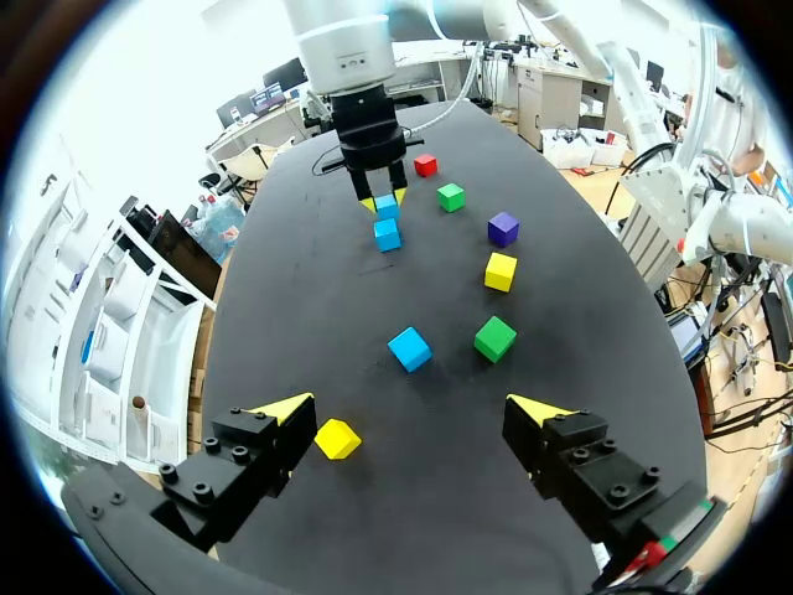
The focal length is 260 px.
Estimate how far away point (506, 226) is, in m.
0.309
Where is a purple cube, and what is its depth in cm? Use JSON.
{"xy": [502, 228], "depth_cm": 30.8}
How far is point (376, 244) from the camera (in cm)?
37.7
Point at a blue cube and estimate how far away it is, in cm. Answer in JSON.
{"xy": [411, 350], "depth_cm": 25.4}
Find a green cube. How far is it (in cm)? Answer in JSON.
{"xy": [493, 340], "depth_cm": 24.2}
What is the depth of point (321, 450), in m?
0.243
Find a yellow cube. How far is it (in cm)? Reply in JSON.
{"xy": [499, 273], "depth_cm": 27.7}
